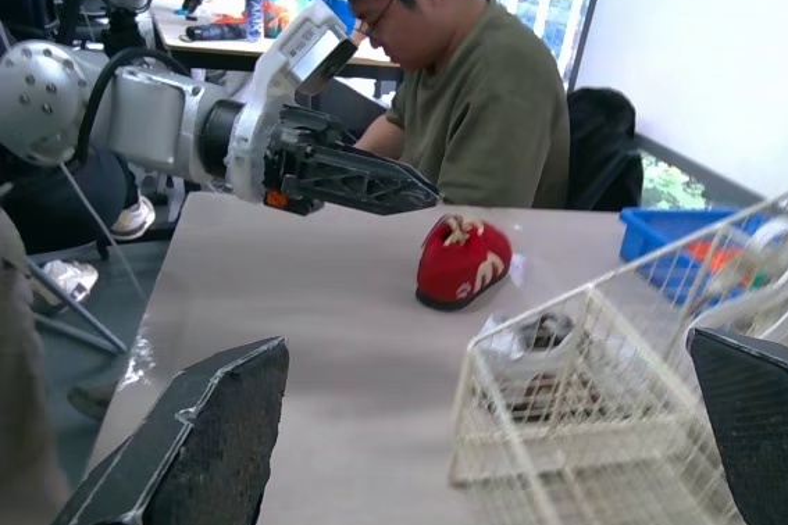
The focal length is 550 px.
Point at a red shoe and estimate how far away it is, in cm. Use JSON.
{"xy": [467, 254], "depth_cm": 49.8}
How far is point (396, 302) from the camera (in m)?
0.501
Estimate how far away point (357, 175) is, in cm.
31.3
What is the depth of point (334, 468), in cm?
32.9
